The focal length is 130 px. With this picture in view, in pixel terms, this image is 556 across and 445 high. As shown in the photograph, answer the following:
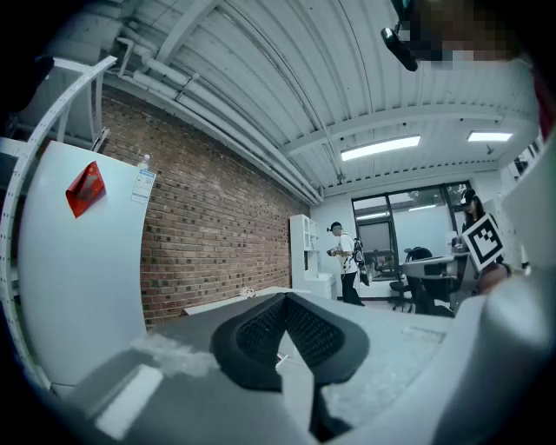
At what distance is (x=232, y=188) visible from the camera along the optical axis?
4.903 feet

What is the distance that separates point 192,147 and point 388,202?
3.950 metres

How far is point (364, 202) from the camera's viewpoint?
3061mm

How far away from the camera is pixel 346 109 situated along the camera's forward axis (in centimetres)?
124.7

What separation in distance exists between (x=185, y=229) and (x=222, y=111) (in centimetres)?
116.2

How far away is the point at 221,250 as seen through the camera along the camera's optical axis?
126.6 centimetres

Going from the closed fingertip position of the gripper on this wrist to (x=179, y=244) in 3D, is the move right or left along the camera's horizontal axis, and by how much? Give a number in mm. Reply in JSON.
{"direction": "left", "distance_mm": 855}

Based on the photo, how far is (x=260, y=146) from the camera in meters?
1.689

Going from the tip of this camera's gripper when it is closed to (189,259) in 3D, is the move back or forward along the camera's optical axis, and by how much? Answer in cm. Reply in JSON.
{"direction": "forward", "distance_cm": 86.7}

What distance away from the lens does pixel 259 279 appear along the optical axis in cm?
162.3

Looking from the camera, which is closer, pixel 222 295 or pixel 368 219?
pixel 222 295

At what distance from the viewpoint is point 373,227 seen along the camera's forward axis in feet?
9.425

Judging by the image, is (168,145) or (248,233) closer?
(168,145)

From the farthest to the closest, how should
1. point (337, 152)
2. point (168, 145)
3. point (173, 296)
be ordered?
1. point (337, 152)
2. point (168, 145)
3. point (173, 296)

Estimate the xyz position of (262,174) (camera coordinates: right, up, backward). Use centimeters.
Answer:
(-29.8, 81.4, -204.5)

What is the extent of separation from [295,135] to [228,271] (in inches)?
82.07

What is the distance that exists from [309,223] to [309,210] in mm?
1080

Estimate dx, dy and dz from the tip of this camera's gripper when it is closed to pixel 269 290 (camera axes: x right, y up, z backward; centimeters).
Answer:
(-15.4, -80.6, -146.2)

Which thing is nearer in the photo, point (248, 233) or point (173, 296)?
point (173, 296)

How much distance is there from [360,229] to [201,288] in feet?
11.297

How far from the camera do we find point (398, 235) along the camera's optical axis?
2.479 metres

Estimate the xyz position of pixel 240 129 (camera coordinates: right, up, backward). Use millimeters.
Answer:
(-493, 1138, -1342)

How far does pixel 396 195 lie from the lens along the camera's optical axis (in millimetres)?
2639

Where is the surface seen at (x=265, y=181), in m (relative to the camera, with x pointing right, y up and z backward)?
(-0.256, 0.703, -2.072)

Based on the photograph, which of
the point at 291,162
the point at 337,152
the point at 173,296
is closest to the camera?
the point at 173,296

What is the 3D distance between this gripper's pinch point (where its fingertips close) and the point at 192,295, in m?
1.252

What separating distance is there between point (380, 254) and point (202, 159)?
12.605 ft
